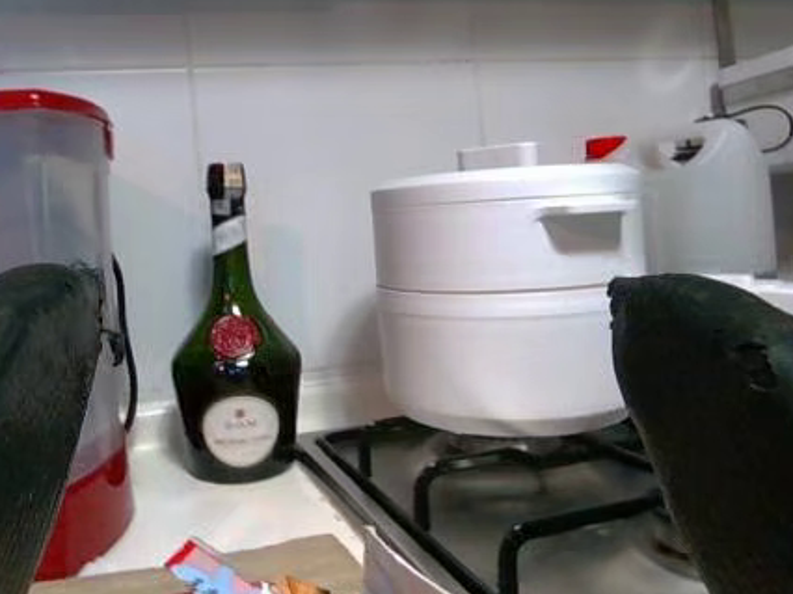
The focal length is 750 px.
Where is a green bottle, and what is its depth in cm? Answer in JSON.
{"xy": [235, 375], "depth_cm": 55.1}
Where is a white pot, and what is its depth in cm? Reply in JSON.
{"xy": [525, 283], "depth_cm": 46.8}
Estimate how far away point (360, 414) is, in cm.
67.0
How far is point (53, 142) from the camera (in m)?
0.438
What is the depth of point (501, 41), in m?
0.767
